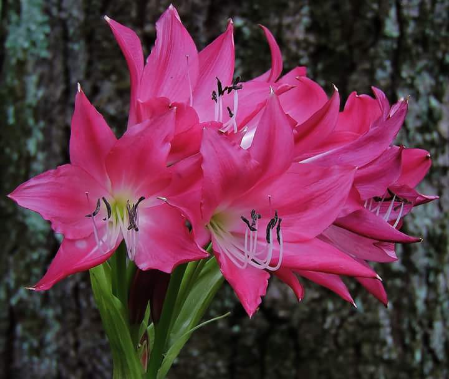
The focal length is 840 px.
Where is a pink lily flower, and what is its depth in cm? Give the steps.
Pixel: (266, 210)
Edges: (210, 129), (302, 294)
Size in pixels = sqrt((302 - 210)**2 + (294 - 129)**2) = 189 px
Real size ~ 10.3 cm
Depth = focal length * real size / size in pixels = 840 * 10.3 / 189 = 45.8 cm
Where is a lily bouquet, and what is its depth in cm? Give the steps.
Pixel: (221, 192)
Edges: (56, 230), (427, 152)
Size in pixels = sqrt((427 - 56)**2 + (230 - 152)**2) = 379 px
Real size ~ 21.3 cm
Depth = focal length * real size / size in pixels = 840 * 21.3 / 379 = 47.2 cm
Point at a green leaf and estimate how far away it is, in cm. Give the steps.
Pixel: (192, 311)
Edges: (158, 378), (216, 261)
Size in pixels = sqrt((216 - 158)**2 + (378 - 261)**2) = 131 px
Real size ~ 8.1 cm
Depth = focal length * real size / size in pixels = 840 * 8.1 / 131 = 51.9 cm
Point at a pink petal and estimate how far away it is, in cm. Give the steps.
Pixel: (301, 198)
Edges: (237, 211), (350, 188)
Size in pixels = sqrt((350 - 237)**2 + (211 - 188)**2) = 115 px
Real size ~ 6.3 cm
Depth = focal length * real size / size in pixels = 840 * 6.3 / 115 = 46.0 cm
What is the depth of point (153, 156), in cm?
44.0
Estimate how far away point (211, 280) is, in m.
0.526
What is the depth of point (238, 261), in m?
0.468
